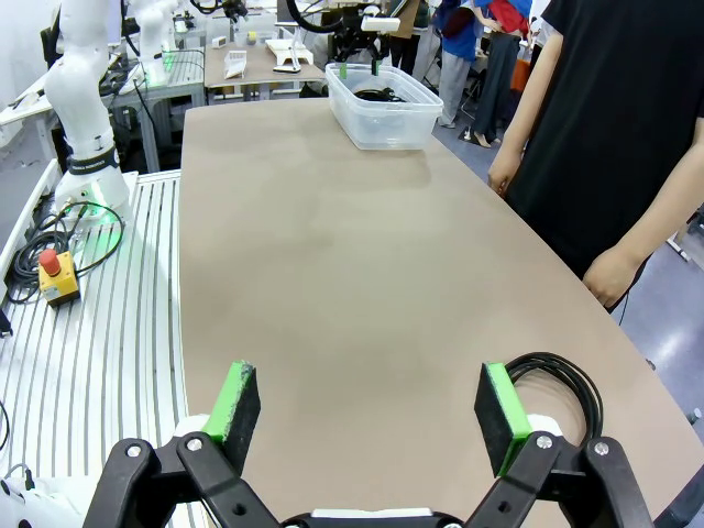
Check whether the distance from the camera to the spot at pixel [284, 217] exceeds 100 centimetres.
no
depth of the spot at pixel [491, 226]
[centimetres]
~67.0 centimetres
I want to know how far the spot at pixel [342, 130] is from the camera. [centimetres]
~90.7 centimetres
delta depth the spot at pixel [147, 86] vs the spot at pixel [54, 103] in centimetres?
~97.7 centimetres
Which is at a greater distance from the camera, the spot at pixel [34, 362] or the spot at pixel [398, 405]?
the spot at pixel [34, 362]
